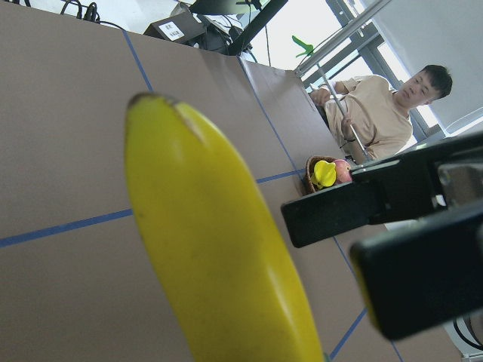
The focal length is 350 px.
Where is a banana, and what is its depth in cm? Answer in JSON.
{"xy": [222, 263], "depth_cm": 11.4}
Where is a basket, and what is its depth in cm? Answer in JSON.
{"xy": [315, 158], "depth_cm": 102.8}
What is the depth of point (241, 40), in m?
1.17
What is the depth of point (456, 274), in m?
0.09
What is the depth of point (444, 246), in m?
0.09
